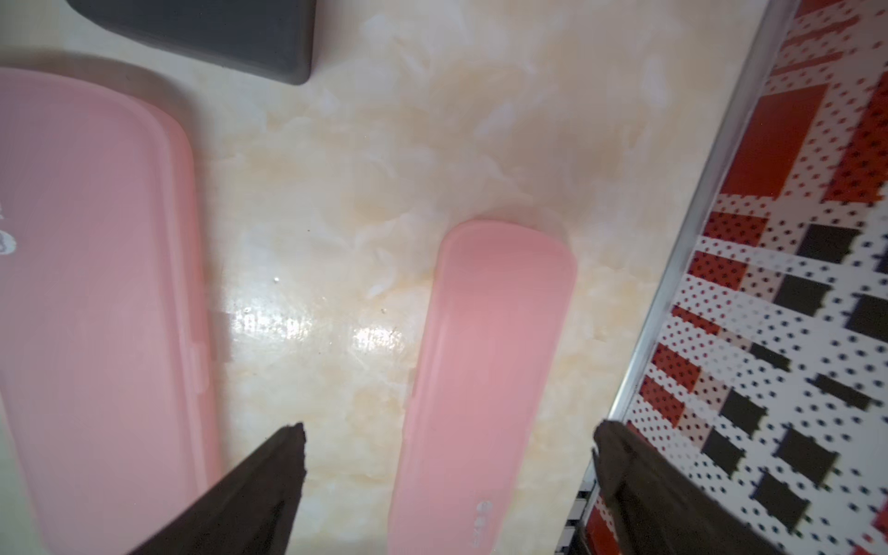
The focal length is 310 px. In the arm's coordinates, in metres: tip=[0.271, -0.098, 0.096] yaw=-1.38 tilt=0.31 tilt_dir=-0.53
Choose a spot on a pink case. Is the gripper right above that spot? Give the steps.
Pink case: at (507, 272)
Going straight down, the gripper lands at: (417, 329)
Error right in the picture: about 0.048 m
Error up in the picture: about 0.032 m
Picture right, in the arm's axes = (cos(yaw), sin(yaw)) = (cos(-1.38), sin(-1.38)) = (0.190, -0.982)
Picture up, in the arm's axes = (-sin(yaw), cos(yaw)) = (0.982, 0.190)
Move = error right * picture right + error up * picture up = 0.048 * (0.190, -0.982) + 0.032 * (0.982, 0.190) = (0.041, -0.041) m
New position = tip + move = (0.271, -0.098) + (0.041, -0.041) = (0.312, -0.139) m
Distance to move = sqrt(0.041^2 + (-0.041)^2) = 0.058 m
Lined up (within 0.02 m)? 0.058 >= 0.02, so no
